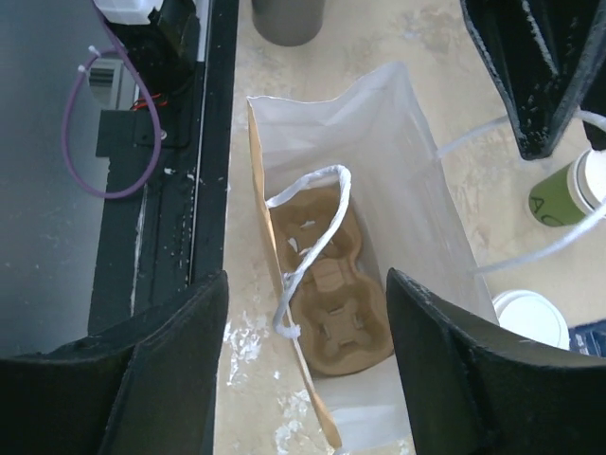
Judging by eye, pixel (502, 280) is 49.8 cm from the camera.
Measured from the camera, the cardboard cup carrier at (331, 303) is 42.7 cm away.
The estimated depth of pixel (158, 172) from the camera is 48.1 cm.
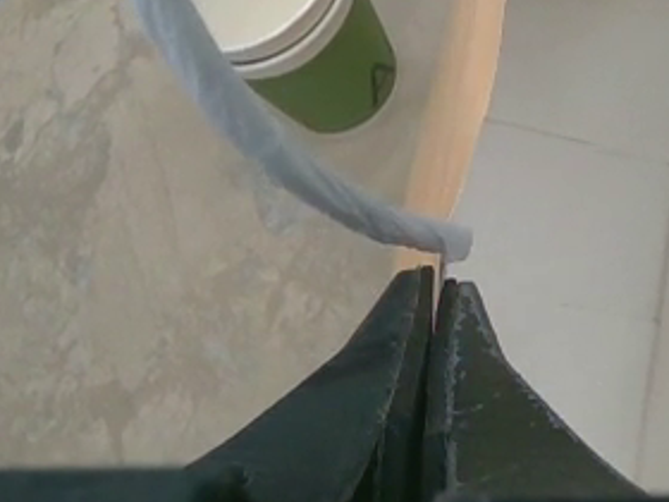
Judging by eye, pixel (572, 127) is 26.9 cm from the camera.
Measured from the camera, pixel (240, 292) is 50.5 cm away.
The estimated depth of pixel (56, 386) from the camera is 53.3 cm.
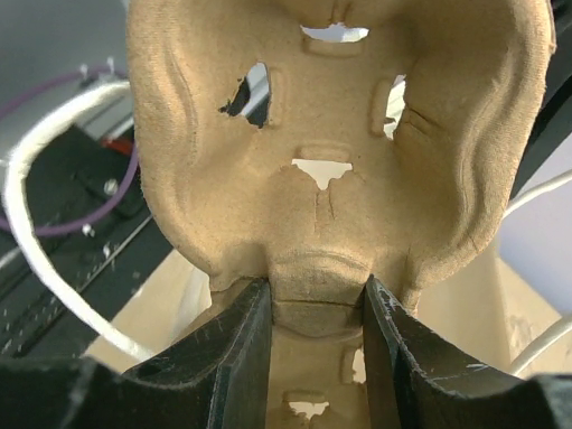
Judging by eye, pixel (489, 18) is 10.5 cm from the camera.
Measured from the camera, the cup tray at (335, 117) is 15.6 cm away.
The estimated depth of pixel (40, 226) from the camera is 42.6 cm.
